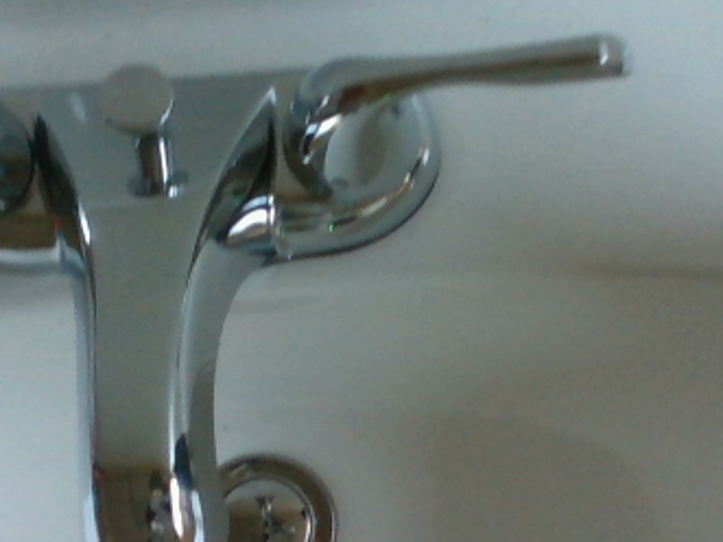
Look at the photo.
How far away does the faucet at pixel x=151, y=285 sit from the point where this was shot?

about 30.6 centimetres

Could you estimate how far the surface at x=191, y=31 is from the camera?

about 39.0 centimetres

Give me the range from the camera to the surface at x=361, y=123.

about 35.1 centimetres

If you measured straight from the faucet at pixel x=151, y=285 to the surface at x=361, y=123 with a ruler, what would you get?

about 7.8 centimetres

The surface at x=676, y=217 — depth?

about 37.5 centimetres

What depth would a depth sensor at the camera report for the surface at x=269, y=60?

about 38.8 centimetres

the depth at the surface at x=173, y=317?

about 30.2 centimetres

